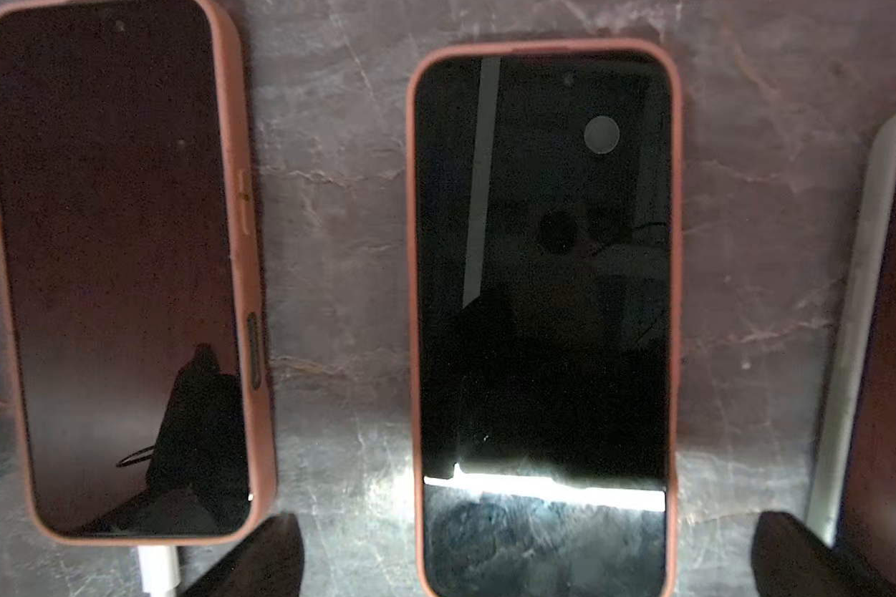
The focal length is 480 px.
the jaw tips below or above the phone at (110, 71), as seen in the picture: Below
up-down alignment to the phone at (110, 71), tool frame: Up by 7 centimeters
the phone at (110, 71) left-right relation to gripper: Left
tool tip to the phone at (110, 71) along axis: 8 centimeters
